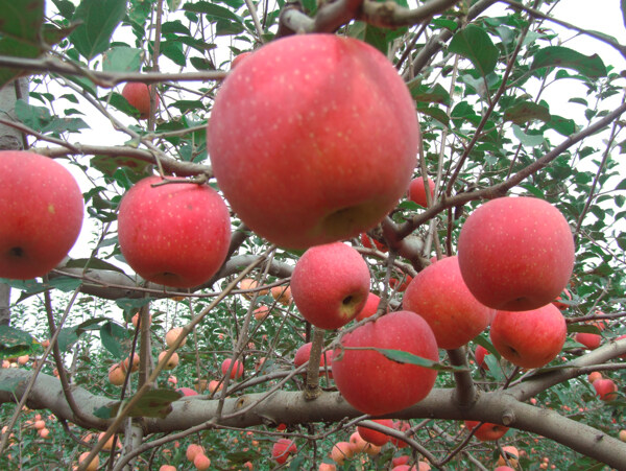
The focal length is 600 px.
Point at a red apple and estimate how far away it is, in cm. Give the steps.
Pixel: (313, 140)
Edges: (261, 234), (365, 44)
Size in pixels = sqrt((365 - 261)^2 + (234 - 44)^2) = 217 px
True size ≈ 9.6 cm
Depth = focal length * true size / size in pixels = 600 * 9.6 / 217 = 26.5 cm
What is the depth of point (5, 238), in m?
0.38
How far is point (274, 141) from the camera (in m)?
0.26
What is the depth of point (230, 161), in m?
0.27
